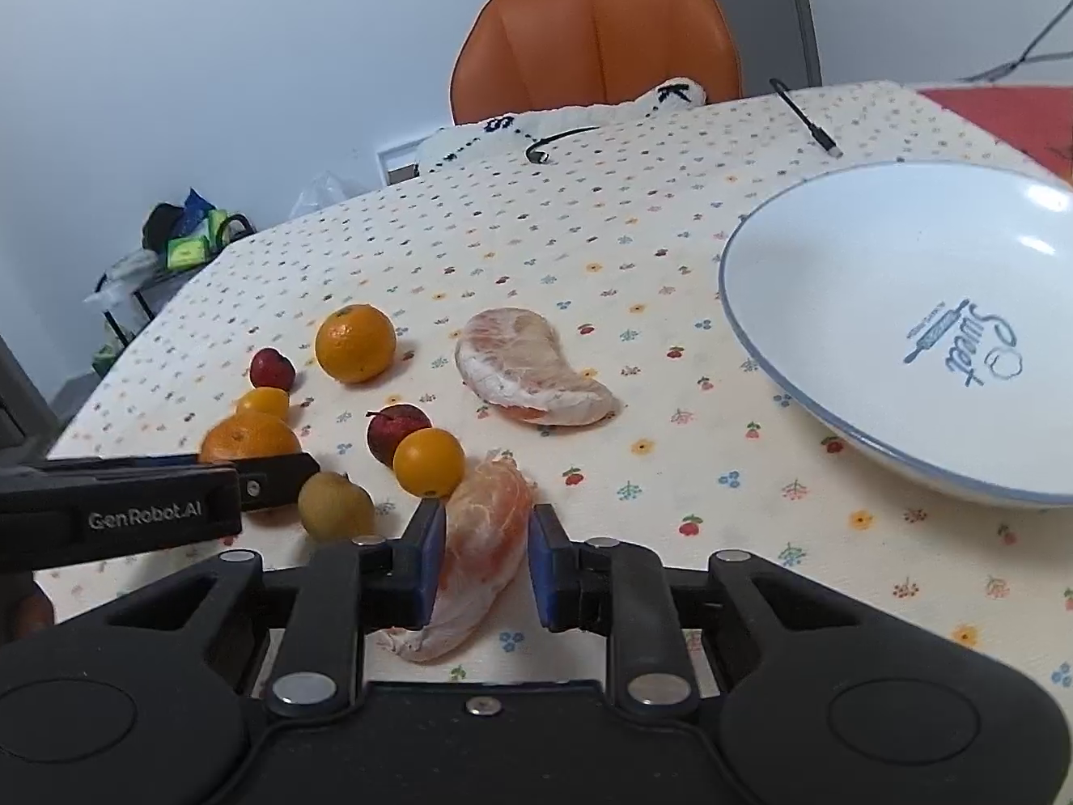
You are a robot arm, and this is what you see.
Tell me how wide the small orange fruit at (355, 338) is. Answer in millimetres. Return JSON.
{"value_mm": 40}
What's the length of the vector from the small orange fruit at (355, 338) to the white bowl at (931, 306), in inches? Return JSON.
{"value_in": 10.1}
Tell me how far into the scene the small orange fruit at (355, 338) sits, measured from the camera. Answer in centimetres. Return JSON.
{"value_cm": 28.0}
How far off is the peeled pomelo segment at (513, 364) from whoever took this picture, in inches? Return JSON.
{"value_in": 9.3}
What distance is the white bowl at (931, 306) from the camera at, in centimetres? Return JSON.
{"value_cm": 19.7}
